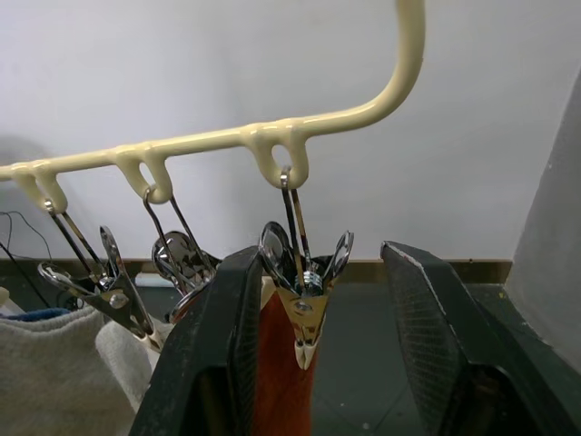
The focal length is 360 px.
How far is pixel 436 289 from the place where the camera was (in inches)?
2.87

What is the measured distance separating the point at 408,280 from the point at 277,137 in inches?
2.56

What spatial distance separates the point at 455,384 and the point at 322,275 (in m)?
0.071

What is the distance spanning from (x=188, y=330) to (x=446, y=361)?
4.9 centimetres

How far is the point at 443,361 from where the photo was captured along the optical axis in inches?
2.61

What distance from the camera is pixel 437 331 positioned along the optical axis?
0.070 meters

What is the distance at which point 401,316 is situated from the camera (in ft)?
0.301

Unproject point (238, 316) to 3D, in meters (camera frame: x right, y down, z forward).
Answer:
(-0.011, 0.020, 0.070)

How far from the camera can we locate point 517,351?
61mm

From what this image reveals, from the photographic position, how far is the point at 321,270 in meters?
0.134

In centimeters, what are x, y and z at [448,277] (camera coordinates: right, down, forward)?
(3.4, 1.3, 7.6)

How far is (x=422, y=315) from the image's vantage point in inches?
3.02

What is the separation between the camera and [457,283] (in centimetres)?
7.4

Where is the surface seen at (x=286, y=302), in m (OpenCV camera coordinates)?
(-0.002, 0.033, 0.136)

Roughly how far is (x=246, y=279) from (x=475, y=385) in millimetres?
49

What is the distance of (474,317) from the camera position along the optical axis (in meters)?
0.066
